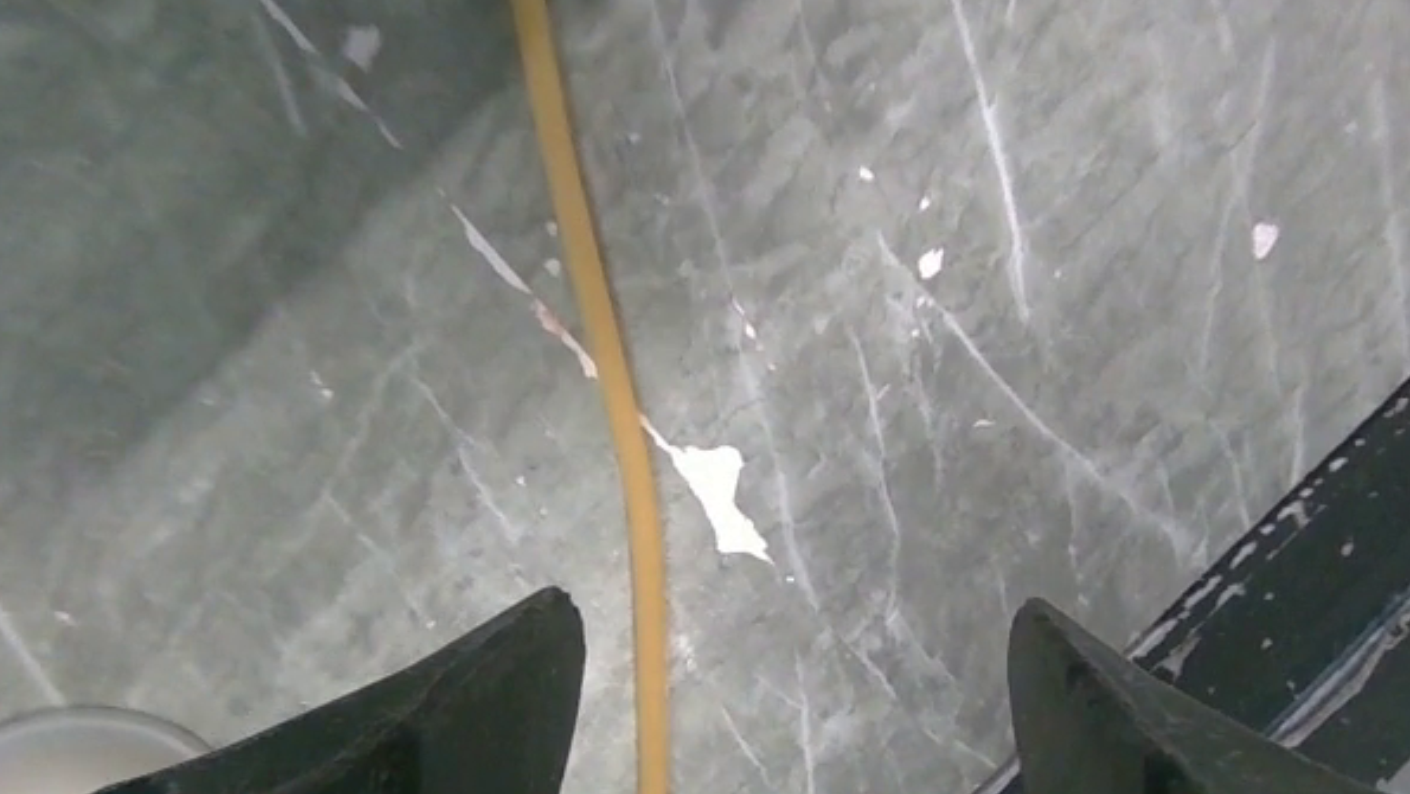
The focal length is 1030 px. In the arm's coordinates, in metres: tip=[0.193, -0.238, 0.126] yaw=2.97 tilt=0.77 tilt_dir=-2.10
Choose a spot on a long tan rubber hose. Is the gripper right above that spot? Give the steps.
Long tan rubber hose: at (645, 660)
Going straight down, the gripper lands at: (661, 476)
Offset right in the picture: about -0.005 m
Offset up in the picture: about -0.049 m
Picture right, in the arm's axes = (cos(yaw), sin(yaw)) = (cos(2.97), sin(2.97)) = (-0.985, 0.171)
Picture up, in the arm's axes = (-sin(yaw), cos(yaw)) = (-0.171, -0.985)
Move = offset right * picture right + offset up * picture up = -0.005 * (-0.985, 0.171) + (-0.049) * (-0.171, -0.985) = (0.013, 0.047) m
Goal = tip + move = (0.193, -0.238) + (0.013, 0.047) = (0.206, -0.191) m
Distance to move = sqrt(0.013^2 + 0.047^2) = 0.049 m
Lined up (within 0.02 m)? 0.049 >= 0.02, so no
